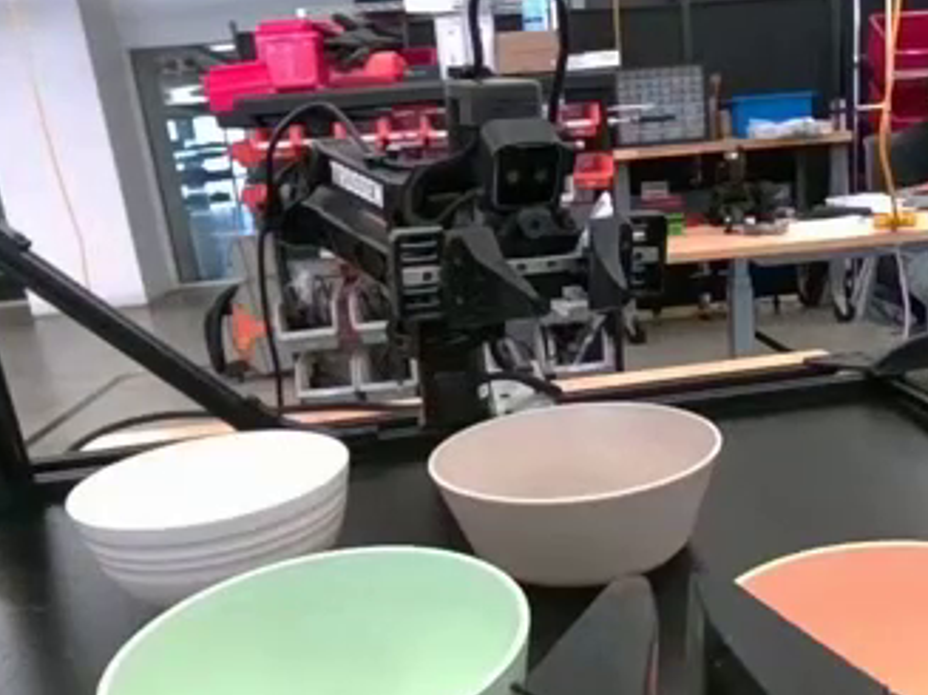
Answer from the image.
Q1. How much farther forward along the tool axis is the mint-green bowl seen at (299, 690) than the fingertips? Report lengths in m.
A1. about 0.23 m

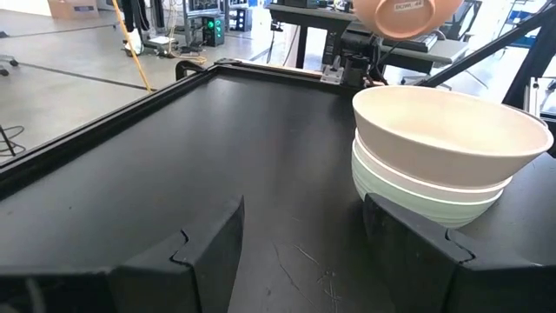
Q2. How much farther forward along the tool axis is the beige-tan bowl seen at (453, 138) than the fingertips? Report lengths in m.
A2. about 0.22 m

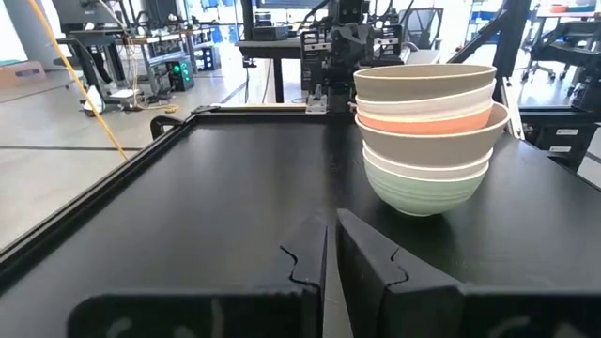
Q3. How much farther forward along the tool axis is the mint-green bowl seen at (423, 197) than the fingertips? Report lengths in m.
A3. about 0.20 m

